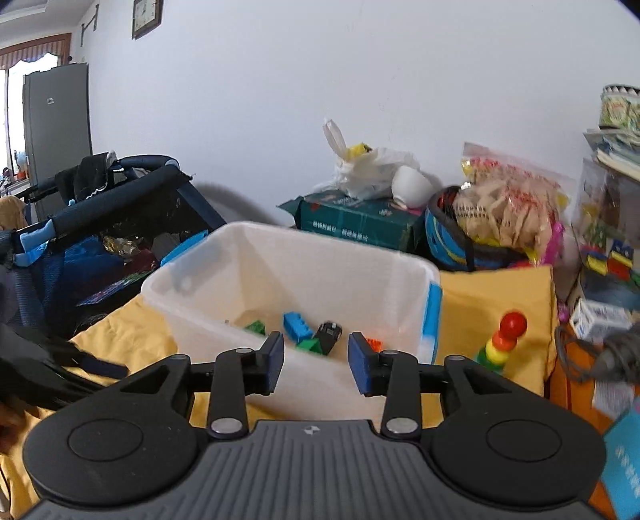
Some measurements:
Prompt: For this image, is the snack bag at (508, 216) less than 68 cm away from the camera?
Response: Yes.

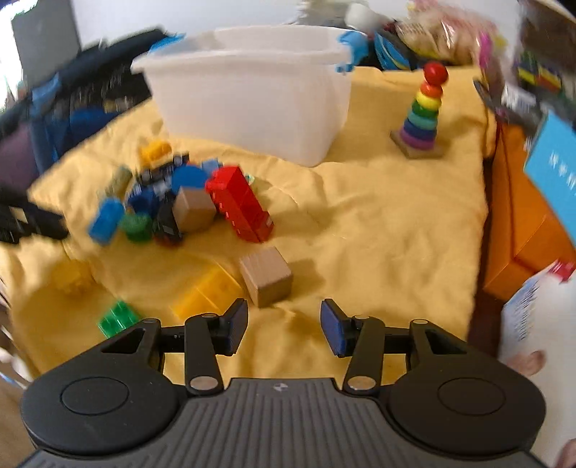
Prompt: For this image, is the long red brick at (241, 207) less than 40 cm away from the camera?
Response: Yes.

